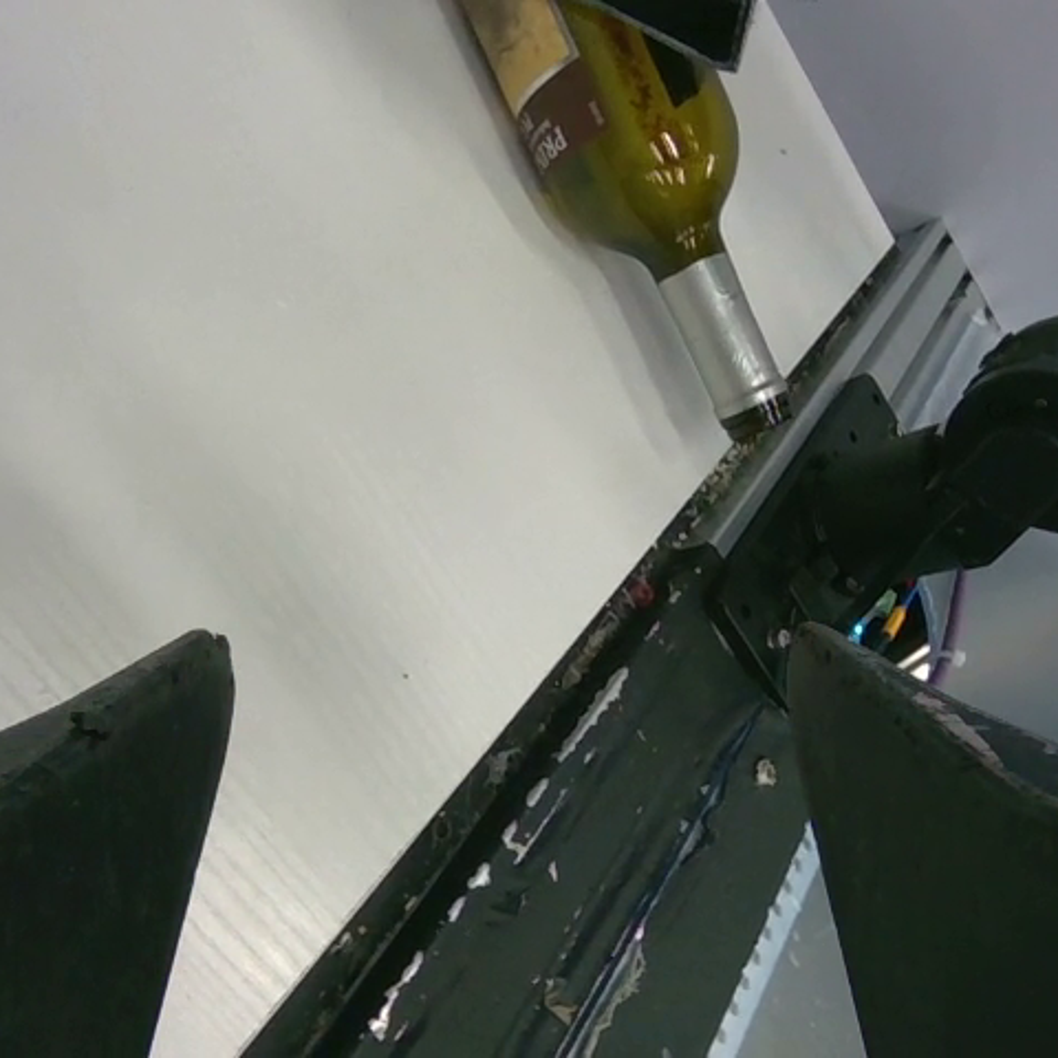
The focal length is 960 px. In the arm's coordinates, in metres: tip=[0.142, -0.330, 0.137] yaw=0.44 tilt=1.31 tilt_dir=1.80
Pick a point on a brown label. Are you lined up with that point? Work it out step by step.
Brown label: at (541, 71)
Spot straight below the gripper: (198, 741)
Error right in the picture: about 0.082 m
Error up in the picture: about 0.239 m
Picture right, in the arm's axes = (cos(yaw), sin(yaw)) = (cos(0.44), sin(0.44)) = (0.905, 0.426)
Picture up, in the arm's axes = (-sin(yaw), cos(yaw)) = (-0.426, 0.905)
Move = error right * picture right + error up * picture up = 0.082 * (0.905, 0.426) + 0.239 * (-0.426, 0.905) = (-0.028, 0.251) m
Goal = tip + move = (0.142, -0.330) + (-0.028, 0.251) = (0.114, -0.079) m
Distance to move = sqrt((-0.028)^2 + 0.251^2) = 0.253 m
Lined up (within 0.02 m)? 0.253 >= 0.02, so no
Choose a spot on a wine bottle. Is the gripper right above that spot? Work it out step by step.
Wine bottle: at (618, 104)
Spot straight below the gripper: (198, 741)
Error right in the picture: about 0.102 m
Error up in the picture: about 0.223 m
Picture right, in the arm's axes = (cos(yaw), sin(yaw)) = (cos(0.44), sin(0.44)) = (0.905, 0.426)
Picture up, in the arm's axes = (-sin(yaw), cos(yaw)) = (-0.426, 0.905)
Move = error right * picture right + error up * picture up = 0.102 * (0.905, 0.426) + 0.223 * (-0.426, 0.905) = (-0.003, 0.245) m
Goal = tip + move = (0.142, -0.330) + (-0.003, 0.245) = (0.139, -0.085) m
Distance to move = sqrt((-0.003)^2 + 0.245^2) = 0.245 m
Lined up (within 0.02 m)? 0.245 >= 0.02, so no
